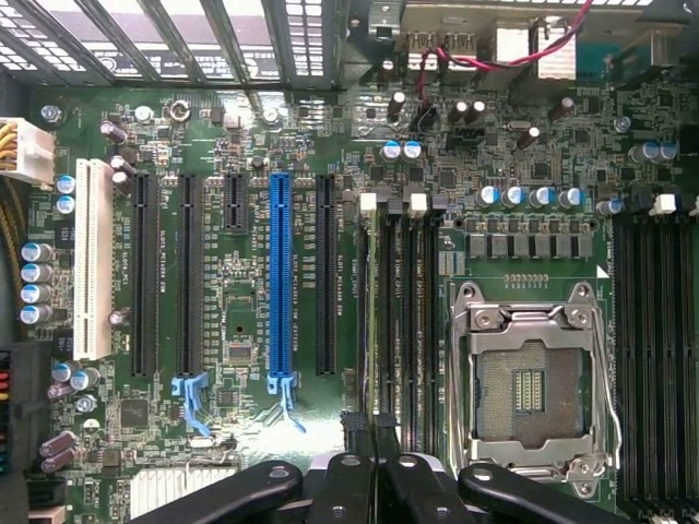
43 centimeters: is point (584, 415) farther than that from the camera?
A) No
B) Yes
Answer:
A
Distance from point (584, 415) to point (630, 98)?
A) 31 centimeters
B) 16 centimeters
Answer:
B
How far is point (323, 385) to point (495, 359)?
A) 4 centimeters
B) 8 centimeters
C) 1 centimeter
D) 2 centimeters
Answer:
B
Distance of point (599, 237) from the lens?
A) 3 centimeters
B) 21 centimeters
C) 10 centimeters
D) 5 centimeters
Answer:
B
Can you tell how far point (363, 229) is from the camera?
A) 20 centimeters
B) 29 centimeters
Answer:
A
